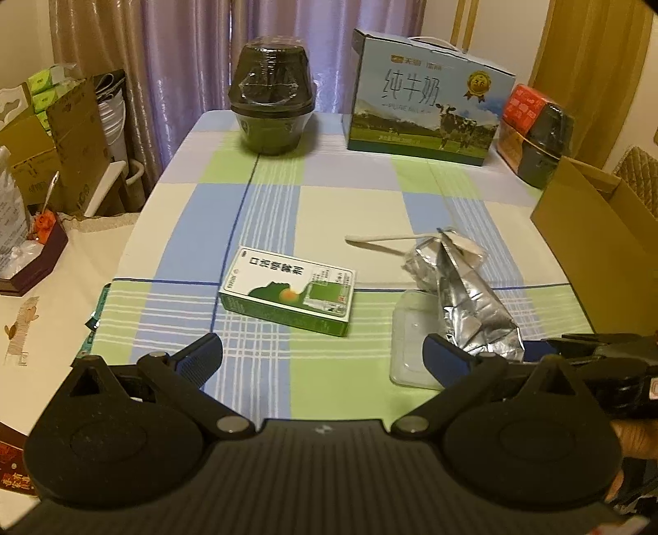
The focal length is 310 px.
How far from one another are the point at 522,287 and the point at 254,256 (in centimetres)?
32.1

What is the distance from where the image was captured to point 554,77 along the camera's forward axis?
50.0 cm

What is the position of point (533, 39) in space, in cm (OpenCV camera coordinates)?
(51.5, -54.6, 46.5)

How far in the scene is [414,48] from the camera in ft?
1.168

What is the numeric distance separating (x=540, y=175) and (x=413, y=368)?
49.3 centimetres

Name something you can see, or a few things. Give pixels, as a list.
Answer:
- open brown cardboard box (596, 231)

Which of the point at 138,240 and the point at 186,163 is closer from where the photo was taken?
the point at 138,240

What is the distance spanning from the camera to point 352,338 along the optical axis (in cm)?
26.9

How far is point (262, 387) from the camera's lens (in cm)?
23.0

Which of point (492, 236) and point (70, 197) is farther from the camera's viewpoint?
point (70, 197)

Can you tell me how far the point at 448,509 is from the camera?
0.116ft

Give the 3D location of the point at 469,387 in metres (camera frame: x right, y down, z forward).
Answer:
(0.040, 0.034, 0.072)

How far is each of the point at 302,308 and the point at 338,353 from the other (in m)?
0.052

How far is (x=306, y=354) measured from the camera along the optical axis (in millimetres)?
255

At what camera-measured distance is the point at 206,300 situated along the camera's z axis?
27.8cm

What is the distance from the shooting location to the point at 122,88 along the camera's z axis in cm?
97.9

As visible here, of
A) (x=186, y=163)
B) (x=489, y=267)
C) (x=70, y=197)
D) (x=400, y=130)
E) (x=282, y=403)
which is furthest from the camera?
(x=70, y=197)

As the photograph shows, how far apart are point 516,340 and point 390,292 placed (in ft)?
0.457
